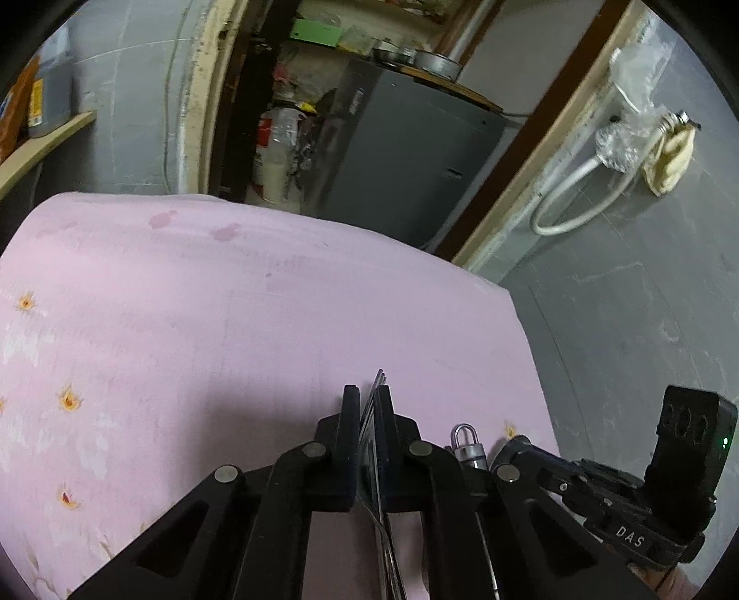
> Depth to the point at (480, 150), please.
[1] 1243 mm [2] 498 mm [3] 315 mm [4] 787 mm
[4] 787 mm
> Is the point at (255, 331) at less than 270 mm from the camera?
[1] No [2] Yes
[2] Yes
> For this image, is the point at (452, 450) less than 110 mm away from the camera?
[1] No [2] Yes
[1] No
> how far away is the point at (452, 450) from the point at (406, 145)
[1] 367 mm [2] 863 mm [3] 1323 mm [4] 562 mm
[2] 863 mm
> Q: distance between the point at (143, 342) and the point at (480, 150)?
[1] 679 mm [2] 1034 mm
[2] 1034 mm
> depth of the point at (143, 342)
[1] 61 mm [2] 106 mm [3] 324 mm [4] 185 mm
[2] 106 mm
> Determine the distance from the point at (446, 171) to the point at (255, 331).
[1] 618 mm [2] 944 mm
[2] 944 mm
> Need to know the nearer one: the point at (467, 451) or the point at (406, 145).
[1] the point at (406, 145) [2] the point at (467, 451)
[2] the point at (467, 451)
